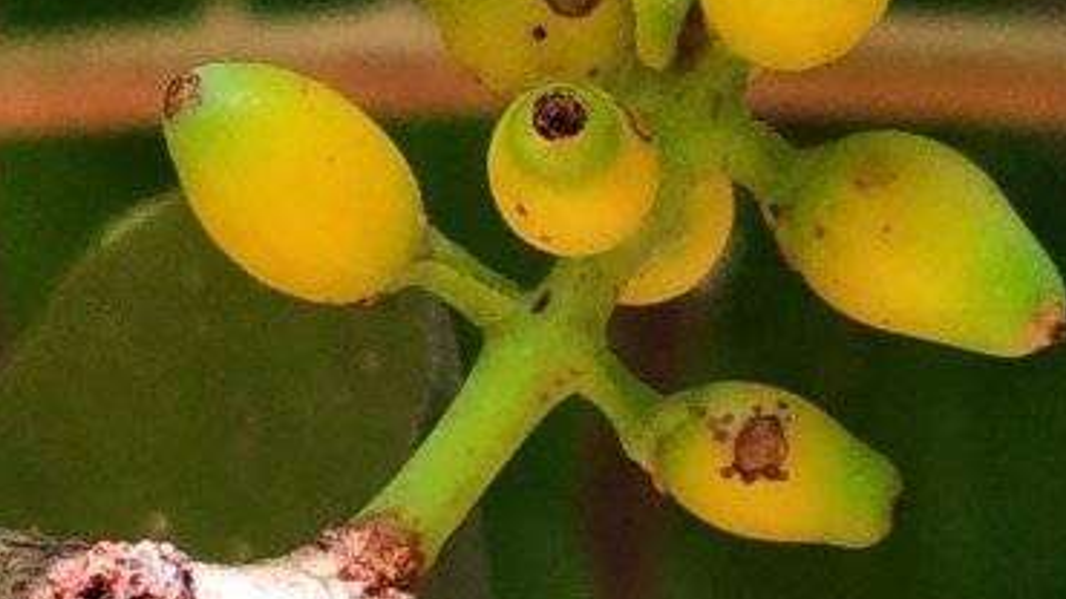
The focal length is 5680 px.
Guess how far the fruit stem at (499, 404) is from the lens. Use cm.
=> 18.1 cm from the camera.
What's the distance to point (885, 223) from the camera position (cm)?
=> Roughly 19.2 cm.
Which is nearest the camera out of point (139, 335) and the yellow berry at (920, 246)?
=> Going with the yellow berry at (920, 246).
Please identify which of the fruit cluster at (655, 59) and point (223, 381) is nearest the camera.
=> Going with the fruit cluster at (655, 59).
What distance separates point (84, 375) from the camera (cm)?
=> Depth: 22.8 cm.
How far do you reckon the fruit cluster at (655, 59) is from the yellow berry at (920, 246) (cm)?
=> Best guess: 1.1 cm.
